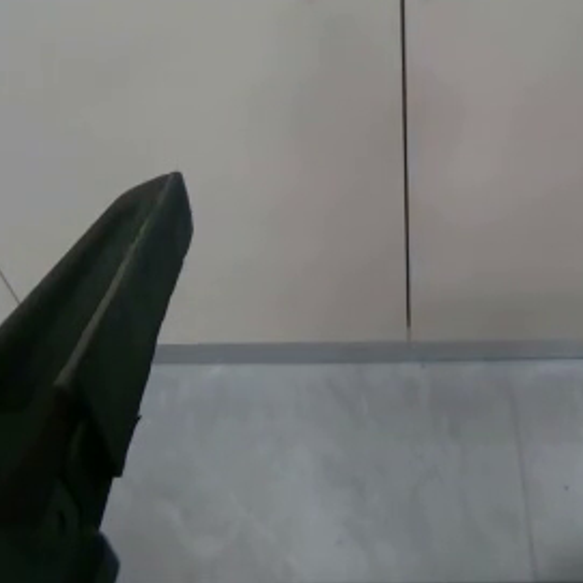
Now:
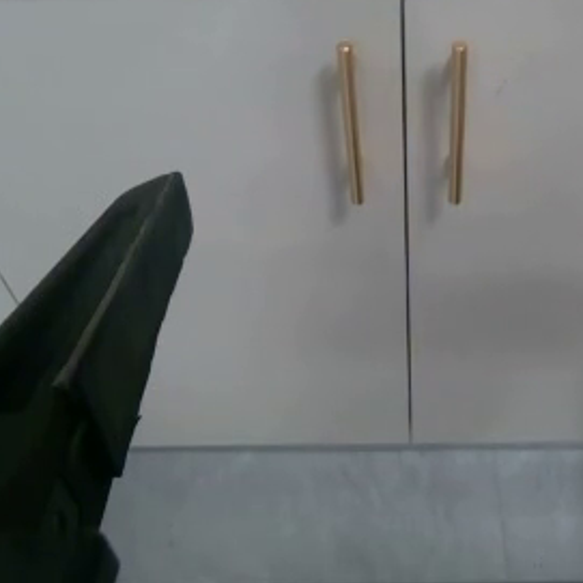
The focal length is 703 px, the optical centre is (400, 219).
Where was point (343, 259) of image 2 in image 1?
[321, 55]
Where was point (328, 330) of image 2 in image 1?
[305, 171]
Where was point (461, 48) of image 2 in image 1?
out of view
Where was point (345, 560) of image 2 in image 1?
[331, 485]
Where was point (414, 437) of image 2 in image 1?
[413, 334]
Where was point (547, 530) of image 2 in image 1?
[572, 451]
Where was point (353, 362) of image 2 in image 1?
[339, 222]
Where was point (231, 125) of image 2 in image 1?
out of view
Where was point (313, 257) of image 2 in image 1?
[283, 51]
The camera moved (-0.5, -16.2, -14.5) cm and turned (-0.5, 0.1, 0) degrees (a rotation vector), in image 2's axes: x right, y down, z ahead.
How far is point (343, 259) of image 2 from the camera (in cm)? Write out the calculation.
Same point in image 1: (321, 55)
Lens distortion: small
Without the rotation = (321, 55) rotated by (0.5, -0.1, 0) degrees = (320, 48)
Disparity in y = 48 − 259 = -211 px
Pixels from centre = 48 − 219 = -171 px
Depth = (focal length × move down − pixels from centre × move ahead) ÷ disparity = (703 × (-16.2) − (-171) × (-14.5)) ÷ (-211) = (-11388.6 − 2479.5) ÷ (-211) = -13868.1 ÷ (-211) = 65.7 cm
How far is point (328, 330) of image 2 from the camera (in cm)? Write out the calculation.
Same point in image 1: (305, 171)
Lens distortion: small
Without the rotation = (305, 171) rotated by (0.5, -0.1, 0) degrees = (304, 165)
Disparity in y = 165 − 330 = -165 px
Pixels from centre = 165 − 219 = -54 px
Depth = (focal length × move down − pixels from centre × move ahead) ÷ disparity = (703 × (-16.2) − (-54) × (-14.5)) ÷ (-165) = (-11388.6 − 783) ÷ (-165) = -12171.6 ÷ (-165) = 73.8 cm
